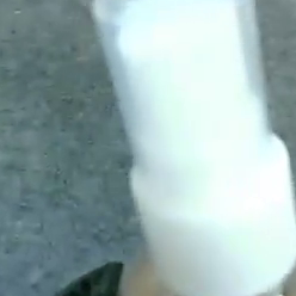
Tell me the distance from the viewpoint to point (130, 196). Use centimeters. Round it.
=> That's 21 cm.
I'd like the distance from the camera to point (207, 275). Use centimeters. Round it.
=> 9 cm from the camera.
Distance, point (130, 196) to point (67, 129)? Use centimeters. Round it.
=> About 4 cm.
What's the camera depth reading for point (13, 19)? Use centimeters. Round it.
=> 26 cm or so.
